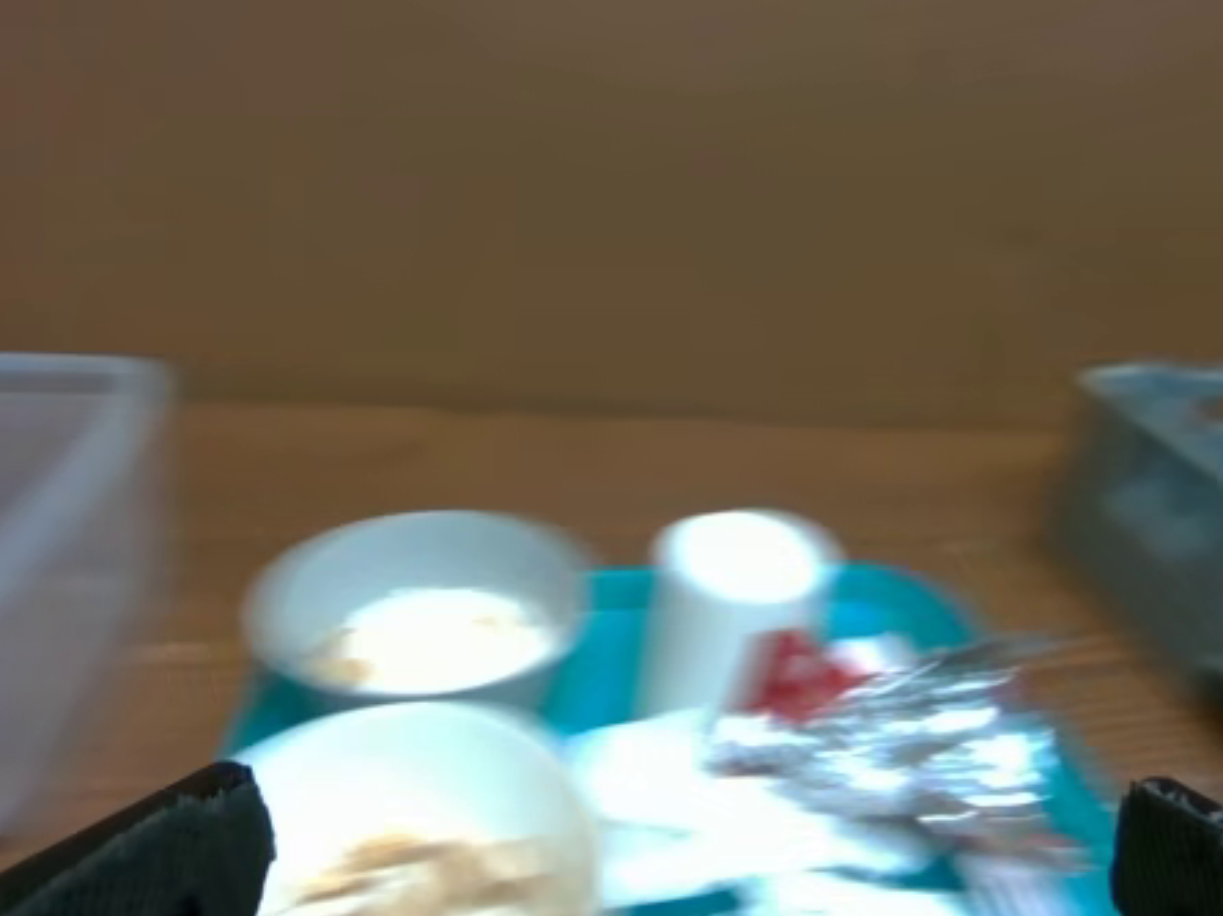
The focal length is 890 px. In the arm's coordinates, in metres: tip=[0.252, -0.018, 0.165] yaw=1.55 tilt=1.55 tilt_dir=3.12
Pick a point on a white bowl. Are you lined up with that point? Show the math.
White bowl: at (431, 769)
Spot straight below the gripper: below the image
Gap right in the image ~ -0.065 m
Gap up in the image ~ 0.145 m
Image right, in the arm's axes = (cos(yaw), sin(yaw)) = (cos(1.55), sin(1.55)) = (0.021, 1.000)
Image up, in the arm's axes = (-sin(yaw), cos(yaw)) = (-1.000, 0.021)
Move = gap right * image right + gap up * image up = -0.065 * (0.021, 1.000) + 0.145 * (-1.000, 0.021) = (-0.146, -0.062) m
Target = tip + move = (0.252, -0.018) + (-0.146, -0.062) = (0.106, -0.080) m
Length of the move = sqrt((-0.146)**2 + (-0.062)**2) = 0.159 m
Lined up (within 0.02 m)? 0.159 >= 0.02, so no
